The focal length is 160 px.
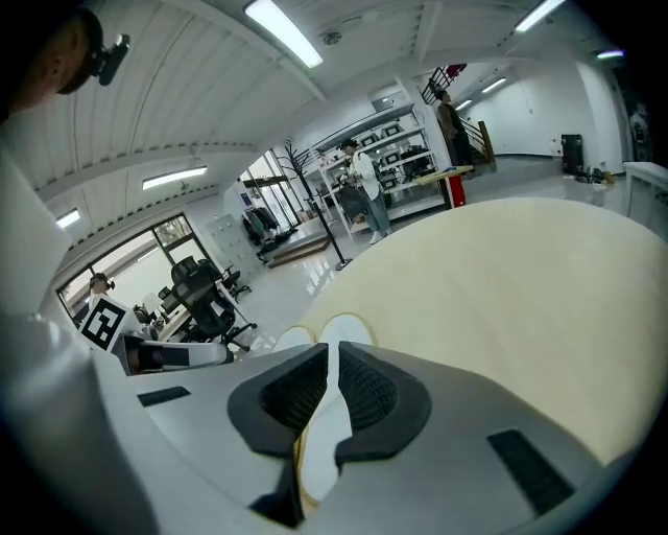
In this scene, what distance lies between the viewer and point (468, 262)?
0.914 feet

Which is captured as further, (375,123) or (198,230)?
(198,230)

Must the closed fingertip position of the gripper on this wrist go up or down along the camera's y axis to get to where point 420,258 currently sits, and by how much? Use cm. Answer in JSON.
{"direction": "up", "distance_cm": 6.8}

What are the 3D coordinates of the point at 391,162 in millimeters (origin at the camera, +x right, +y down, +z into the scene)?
(1078, -1800, 2415)

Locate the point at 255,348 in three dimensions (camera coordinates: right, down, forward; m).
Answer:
(-0.919, 1.023, 1.683)

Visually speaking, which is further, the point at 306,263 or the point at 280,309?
the point at 306,263

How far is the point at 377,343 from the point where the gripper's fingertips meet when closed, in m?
0.168

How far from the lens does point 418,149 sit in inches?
86.52

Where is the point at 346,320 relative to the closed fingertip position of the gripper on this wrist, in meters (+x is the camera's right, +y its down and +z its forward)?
(0.035, 0.052, 0.180)

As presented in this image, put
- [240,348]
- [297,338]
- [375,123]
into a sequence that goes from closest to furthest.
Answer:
[297,338], [240,348], [375,123]

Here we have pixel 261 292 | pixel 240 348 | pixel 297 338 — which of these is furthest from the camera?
pixel 261 292

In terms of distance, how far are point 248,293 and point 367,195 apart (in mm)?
3128

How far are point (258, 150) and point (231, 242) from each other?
8.117 feet

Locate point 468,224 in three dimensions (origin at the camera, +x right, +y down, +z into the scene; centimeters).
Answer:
(42.1, -12.3, 38.8)

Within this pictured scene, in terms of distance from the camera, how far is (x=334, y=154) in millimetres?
2829

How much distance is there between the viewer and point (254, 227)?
471.4 centimetres

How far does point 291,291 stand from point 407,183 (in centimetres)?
276.4

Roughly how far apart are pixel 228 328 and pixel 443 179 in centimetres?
308.9

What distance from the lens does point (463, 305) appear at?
0.694ft

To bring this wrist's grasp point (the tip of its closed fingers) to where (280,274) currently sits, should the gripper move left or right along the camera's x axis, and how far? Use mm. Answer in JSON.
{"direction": "left", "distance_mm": 1122}

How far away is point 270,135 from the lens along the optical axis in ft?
9.556

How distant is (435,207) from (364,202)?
157.0 centimetres

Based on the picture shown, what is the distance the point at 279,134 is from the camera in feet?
9.498

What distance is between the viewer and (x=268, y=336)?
5.790ft

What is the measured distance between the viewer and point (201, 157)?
6.901 feet

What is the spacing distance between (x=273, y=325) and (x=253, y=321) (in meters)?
0.552

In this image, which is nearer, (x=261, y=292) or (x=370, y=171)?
(x=370, y=171)
